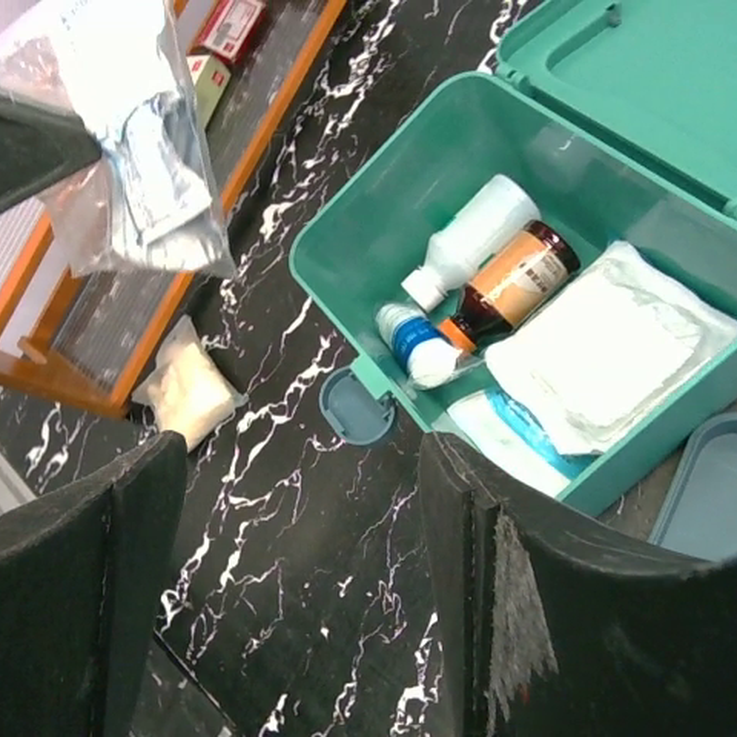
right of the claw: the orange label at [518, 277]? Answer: Yep.
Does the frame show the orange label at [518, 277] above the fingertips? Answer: Yep.
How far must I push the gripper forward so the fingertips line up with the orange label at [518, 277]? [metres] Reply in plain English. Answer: Along the tool axis, the orange label at [518, 277] sits beyond the tool tip by 0.199 m.
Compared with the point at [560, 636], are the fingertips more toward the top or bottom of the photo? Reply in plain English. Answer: The fingertips are nearer the top of the photo than the point at [560, 636].
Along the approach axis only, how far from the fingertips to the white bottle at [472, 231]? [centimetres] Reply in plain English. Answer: The approach depth from the fingertips to the white bottle at [472, 231] is about 24.3 cm.
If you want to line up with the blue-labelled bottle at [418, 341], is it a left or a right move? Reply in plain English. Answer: Relative to the gripper, the blue-labelled bottle at [418, 341] is on the right.
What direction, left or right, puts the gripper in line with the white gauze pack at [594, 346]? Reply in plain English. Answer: The lateral correction needed for the white gauze pack at [594, 346] is to the right.
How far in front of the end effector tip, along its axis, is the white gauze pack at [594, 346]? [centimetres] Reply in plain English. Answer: The approach depth from the fingertips to the white gauze pack at [594, 346] is about 13.5 cm.
